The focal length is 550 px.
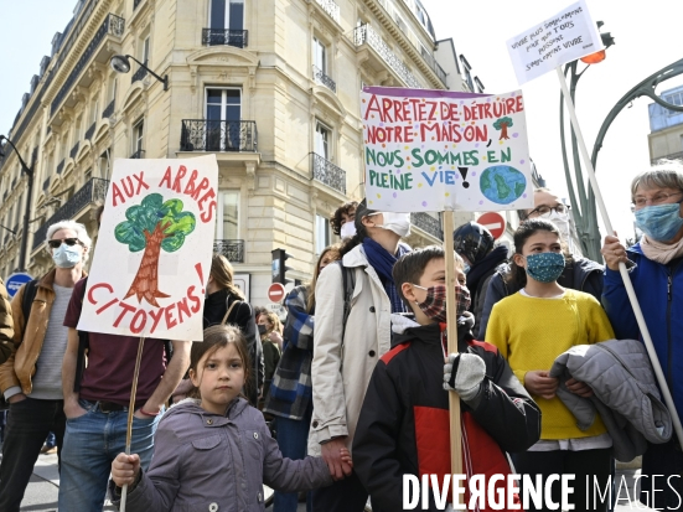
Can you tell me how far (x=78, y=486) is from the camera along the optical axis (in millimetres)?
2495

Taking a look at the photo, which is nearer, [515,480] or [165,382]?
[515,480]

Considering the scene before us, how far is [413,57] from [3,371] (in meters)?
23.8

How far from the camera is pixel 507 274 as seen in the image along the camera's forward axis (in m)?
3.00

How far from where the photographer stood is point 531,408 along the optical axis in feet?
6.52

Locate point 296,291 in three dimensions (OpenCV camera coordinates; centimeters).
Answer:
(-26, 21, 327)

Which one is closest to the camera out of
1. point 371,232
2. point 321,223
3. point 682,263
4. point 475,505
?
point 475,505

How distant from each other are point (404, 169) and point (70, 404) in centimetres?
188

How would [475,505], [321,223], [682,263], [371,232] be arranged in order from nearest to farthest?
[475,505] → [682,263] → [371,232] → [321,223]

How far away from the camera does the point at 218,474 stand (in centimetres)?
211

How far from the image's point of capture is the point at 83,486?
2502 millimetres

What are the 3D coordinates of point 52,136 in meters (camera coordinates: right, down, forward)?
(-13.62, -5.62, 26.46)

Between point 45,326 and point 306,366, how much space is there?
160cm

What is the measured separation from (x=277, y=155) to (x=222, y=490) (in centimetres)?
1403

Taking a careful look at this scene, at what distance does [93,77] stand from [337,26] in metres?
10.1

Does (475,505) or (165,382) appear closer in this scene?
(475,505)

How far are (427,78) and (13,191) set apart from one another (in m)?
26.2

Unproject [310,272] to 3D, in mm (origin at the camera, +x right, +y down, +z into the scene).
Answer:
(-905, 472, 16289)

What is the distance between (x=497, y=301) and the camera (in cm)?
285

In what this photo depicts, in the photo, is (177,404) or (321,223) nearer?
(177,404)

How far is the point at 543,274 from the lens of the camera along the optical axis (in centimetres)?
259

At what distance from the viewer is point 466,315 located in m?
2.17

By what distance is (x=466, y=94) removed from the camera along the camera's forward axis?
2446 millimetres
